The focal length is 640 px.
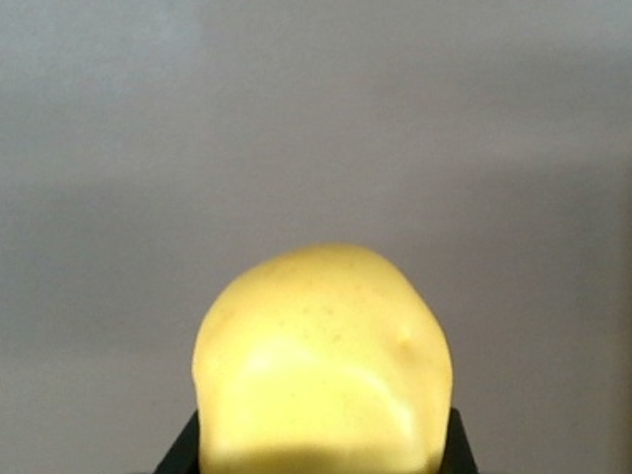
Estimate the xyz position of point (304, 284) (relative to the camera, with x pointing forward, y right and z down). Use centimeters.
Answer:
(14.3, -0.2, 1.1)

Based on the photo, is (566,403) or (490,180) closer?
(490,180)

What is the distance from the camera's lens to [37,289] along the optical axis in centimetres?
37.1

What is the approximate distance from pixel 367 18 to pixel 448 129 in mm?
68

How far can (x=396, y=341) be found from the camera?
13.9 cm

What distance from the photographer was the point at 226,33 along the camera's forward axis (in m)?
0.320

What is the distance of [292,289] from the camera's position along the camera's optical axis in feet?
0.468

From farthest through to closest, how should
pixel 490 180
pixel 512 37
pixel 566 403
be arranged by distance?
pixel 566 403 > pixel 490 180 > pixel 512 37

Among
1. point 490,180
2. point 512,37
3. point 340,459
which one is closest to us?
point 340,459

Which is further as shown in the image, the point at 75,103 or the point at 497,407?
the point at 497,407

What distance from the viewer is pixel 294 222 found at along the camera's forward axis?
345 mm

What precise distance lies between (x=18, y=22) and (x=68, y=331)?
168mm

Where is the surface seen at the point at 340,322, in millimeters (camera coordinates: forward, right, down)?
(137, 5, 18)

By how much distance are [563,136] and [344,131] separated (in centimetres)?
11.3

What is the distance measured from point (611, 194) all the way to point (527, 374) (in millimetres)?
112

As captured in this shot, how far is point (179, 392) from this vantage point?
38.1 centimetres

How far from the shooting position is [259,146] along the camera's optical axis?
33.5 cm

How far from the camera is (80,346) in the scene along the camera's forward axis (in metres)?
0.378

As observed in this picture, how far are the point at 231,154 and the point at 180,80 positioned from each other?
0.045 metres

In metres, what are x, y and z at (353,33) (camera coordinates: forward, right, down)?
(0.314, 0.019, -0.101)

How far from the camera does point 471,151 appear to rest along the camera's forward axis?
0.325 metres

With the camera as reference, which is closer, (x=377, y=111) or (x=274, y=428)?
(x=274, y=428)

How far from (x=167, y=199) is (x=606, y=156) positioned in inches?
9.12
